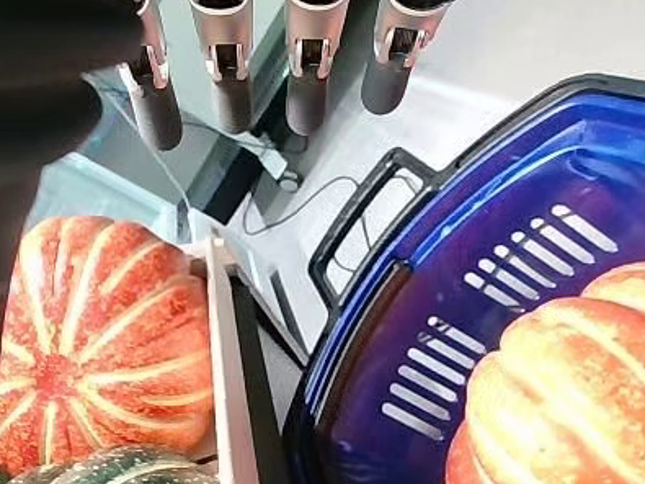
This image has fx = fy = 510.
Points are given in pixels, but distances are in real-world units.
Input: need distance pixel column 343, row 443 to pixel column 229, row 373
Output: 0.101 m
Input: Compare the depth of pixel column 229, row 373 and pixel column 371, row 345. Which is farther?
Output: pixel column 371, row 345
Input: Kindly provide the distance between pixel column 507, row 229 and pixel column 149, row 373.
Output: 0.261 m
Input: Is it the case that pixel column 507, row 229 is closer to the camera than pixel column 108, row 414? Yes or no?
Output: no
Input: Work out how far pixel column 360, row 466 is from the camera's viewpoint.
Output: 0.355 m
Input: Pixel column 371, row 345 is how far from pixel column 108, row 414?
Output: 0.186 m
Input: What's the range from the camera to pixel column 149, row 373?
Output: 0.323 m
Input: Estimate how far from the lens pixel column 343, row 443 is.
Output: 0.362 m
